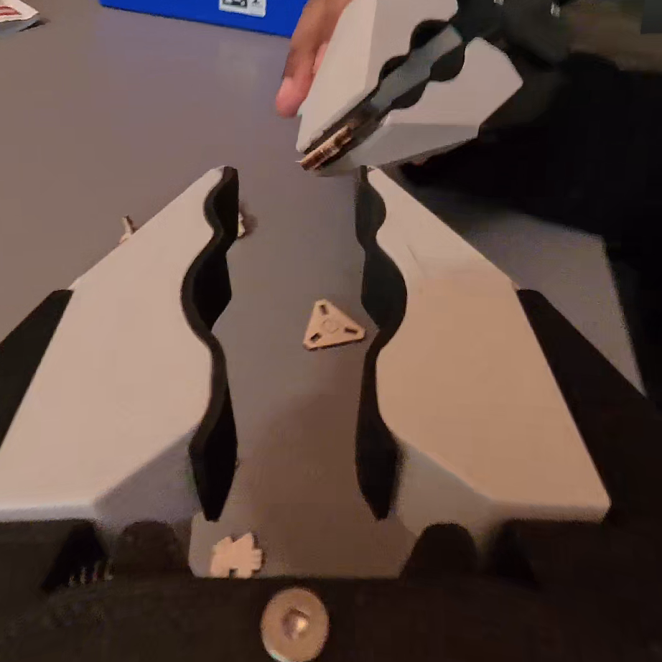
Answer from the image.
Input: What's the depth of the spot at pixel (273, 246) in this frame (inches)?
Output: From the viewpoint of this photo, the spot at pixel (273, 246) is 12.2 in away.
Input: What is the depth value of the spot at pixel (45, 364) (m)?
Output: Along the camera's viewing axis, the spot at pixel (45, 364) is 0.080 m out.
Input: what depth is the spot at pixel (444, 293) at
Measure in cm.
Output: Seen from the camera, the spot at pixel (444, 293) lies at a depth of 9.5 cm.
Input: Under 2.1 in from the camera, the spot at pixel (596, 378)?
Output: nope
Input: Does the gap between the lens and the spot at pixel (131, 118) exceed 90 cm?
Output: nope
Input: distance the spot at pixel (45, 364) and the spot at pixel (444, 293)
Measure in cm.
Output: As the crow flies, the spot at pixel (45, 364) to the spot at pixel (444, 293) is 6.1 cm.
